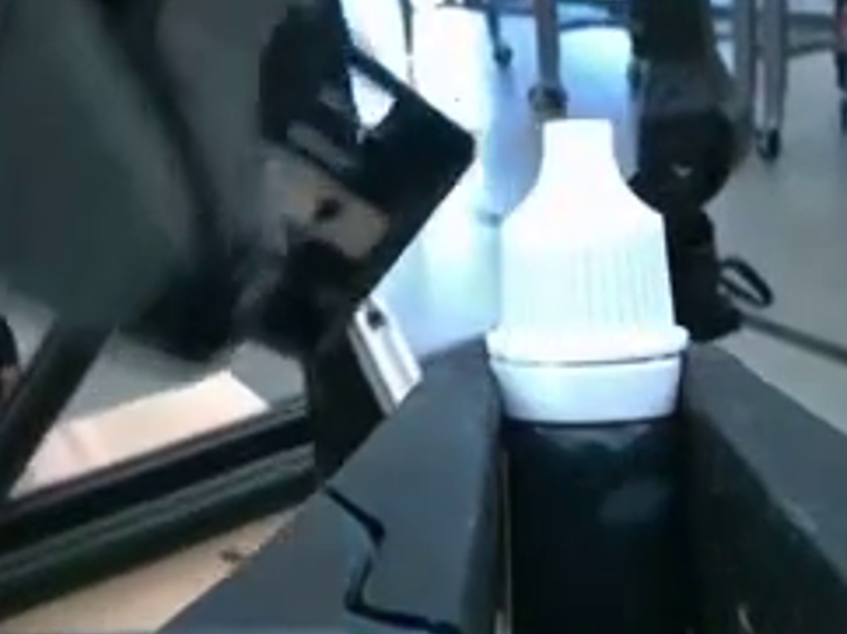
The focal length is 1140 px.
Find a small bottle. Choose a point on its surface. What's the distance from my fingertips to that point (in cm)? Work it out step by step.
Where the fingertips would meet: at (569, 382), depth ≈ 11.0 cm
Small bottle: at (589, 341), depth ≈ 9.2 cm
Ahead = object depth - fingertip depth = 9.2 - 11.0 = -1.8 cm
Right of the fingertips ≈ 0.0 cm
Down from the fingertips ≈ -0.6 cm
Distance = sqrt(ahead^2 + right^2 + down^2) = sqrt((-1.8)^2 + 0.0^2 + (-0.6)^2) = 1.9 cm
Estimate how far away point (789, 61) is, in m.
3.909
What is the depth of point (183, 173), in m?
0.115
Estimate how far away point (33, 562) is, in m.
0.513
